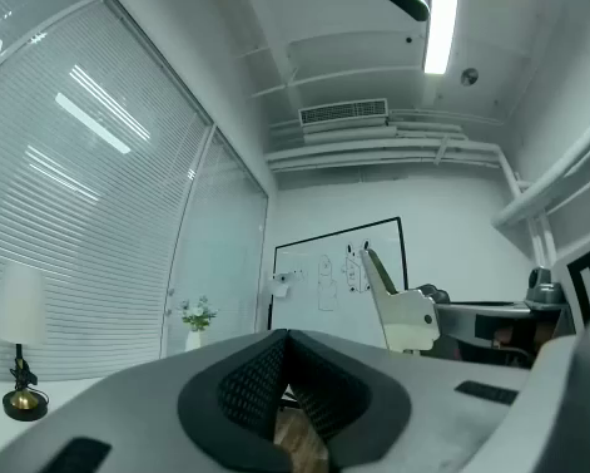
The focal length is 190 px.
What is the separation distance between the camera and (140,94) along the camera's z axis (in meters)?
0.635

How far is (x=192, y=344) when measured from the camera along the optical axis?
73.7 centimetres

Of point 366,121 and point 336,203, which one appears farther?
point 336,203

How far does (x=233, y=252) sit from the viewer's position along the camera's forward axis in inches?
56.95

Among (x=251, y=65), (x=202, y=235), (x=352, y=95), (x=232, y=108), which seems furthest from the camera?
(x=352, y=95)

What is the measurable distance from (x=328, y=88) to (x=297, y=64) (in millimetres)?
430

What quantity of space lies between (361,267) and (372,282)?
41.90 inches

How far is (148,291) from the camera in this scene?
2.392ft

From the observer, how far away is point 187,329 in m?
0.918

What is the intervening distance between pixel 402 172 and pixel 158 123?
2407 mm

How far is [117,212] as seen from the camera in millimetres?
601

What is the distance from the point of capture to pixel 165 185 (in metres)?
0.853

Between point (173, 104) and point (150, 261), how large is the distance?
2.919 ft

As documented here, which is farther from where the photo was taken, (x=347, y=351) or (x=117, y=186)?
(x=117, y=186)

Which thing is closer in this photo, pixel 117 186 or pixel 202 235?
pixel 117 186

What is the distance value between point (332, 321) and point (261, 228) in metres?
1.158

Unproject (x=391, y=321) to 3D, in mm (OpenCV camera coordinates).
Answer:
(98, 86, 171)

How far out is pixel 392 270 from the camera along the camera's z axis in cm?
104.2

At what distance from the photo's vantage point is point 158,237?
0.806 m

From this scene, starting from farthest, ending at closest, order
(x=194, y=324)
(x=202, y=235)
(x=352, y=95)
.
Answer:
1. (x=352, y=95)
2. (x=202, y=235)
3. (x=194, y=324)

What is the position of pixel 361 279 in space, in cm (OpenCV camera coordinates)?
(42.9, 27.4, 117.3)

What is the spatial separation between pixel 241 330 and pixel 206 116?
66.35 inches

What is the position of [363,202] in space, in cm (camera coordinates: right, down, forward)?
(78.1, -38.4, 206.8)
